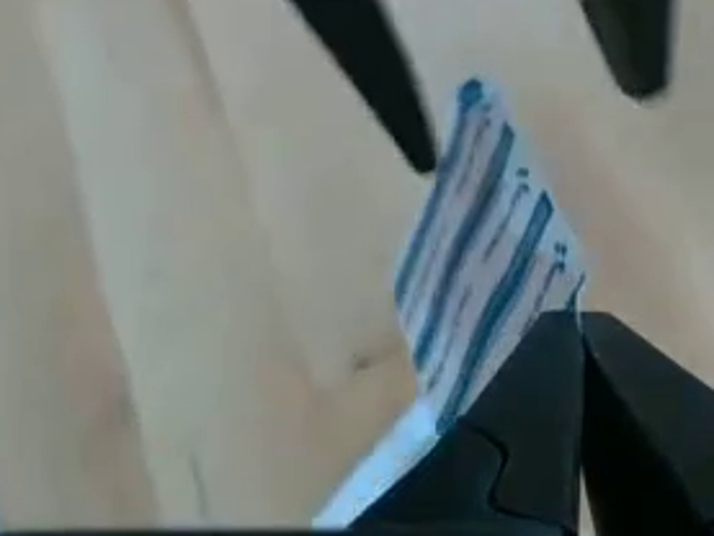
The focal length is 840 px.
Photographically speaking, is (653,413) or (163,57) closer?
(653,413)

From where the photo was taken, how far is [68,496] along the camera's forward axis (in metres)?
0.222

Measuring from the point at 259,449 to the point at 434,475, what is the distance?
14.1 centimetres

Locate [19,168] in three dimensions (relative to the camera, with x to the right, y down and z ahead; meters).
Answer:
(-0.093, -0.028, 0.256)

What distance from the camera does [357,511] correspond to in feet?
0.614

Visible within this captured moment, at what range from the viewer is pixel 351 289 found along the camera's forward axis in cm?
20.2

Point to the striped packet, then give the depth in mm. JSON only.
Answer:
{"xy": [509, 307], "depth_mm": 129}

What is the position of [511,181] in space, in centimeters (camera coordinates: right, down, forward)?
(2.4, -1.3, 12.8)

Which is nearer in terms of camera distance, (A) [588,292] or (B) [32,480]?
(A) [588,292]

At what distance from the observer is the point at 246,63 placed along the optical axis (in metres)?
0.231

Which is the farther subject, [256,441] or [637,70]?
[256,441]

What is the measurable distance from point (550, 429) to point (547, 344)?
0.021 metres

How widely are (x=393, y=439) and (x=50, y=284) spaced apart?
0.351 feet

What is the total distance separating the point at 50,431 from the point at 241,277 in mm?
62

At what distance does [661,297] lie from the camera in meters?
0.169

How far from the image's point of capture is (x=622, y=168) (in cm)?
17.9

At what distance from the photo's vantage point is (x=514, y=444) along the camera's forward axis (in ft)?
0.232

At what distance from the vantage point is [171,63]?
0.795ft
